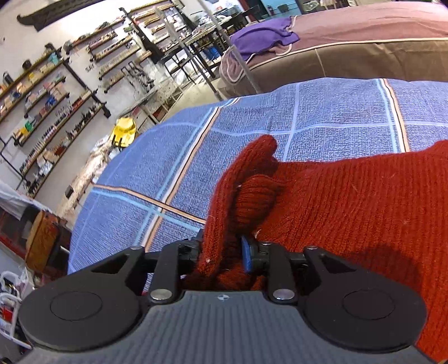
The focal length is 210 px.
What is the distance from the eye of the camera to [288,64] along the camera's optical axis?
582 millimetres

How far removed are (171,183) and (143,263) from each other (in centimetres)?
24.8

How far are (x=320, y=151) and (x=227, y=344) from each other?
245 millimetres

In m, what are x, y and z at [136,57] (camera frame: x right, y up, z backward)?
(-1.483, 2.101, -2.782)

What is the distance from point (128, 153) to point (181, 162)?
0.142 m

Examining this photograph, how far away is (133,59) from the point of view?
2.747 m

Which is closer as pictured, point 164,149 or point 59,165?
point 164,149

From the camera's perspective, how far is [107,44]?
2.308 metres

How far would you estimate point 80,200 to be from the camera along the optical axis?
179.0 centimetres

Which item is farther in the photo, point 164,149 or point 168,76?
point 168,76

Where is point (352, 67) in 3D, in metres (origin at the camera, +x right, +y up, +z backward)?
(0.400, 0.369, -0.496)

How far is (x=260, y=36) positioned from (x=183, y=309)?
823 millimetres

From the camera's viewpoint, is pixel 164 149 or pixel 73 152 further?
pixel 73 152

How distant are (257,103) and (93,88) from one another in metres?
2.937

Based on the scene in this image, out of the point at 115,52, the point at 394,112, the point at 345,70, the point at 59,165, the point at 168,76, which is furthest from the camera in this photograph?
the point at 168,76

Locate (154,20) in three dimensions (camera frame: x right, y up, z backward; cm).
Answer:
(-139.7, 314.9, -293.0)

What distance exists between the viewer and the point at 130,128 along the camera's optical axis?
7.522ft

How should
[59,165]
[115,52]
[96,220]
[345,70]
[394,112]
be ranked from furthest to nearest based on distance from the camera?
[115,52] → [59,165] → [345,70] → [96,220] → [394,112]

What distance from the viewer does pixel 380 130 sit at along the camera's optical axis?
205mm

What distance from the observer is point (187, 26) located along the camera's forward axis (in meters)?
3.608

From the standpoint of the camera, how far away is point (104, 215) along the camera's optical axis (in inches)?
12.05

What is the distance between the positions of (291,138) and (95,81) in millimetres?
3094

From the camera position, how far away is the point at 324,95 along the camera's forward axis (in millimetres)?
288
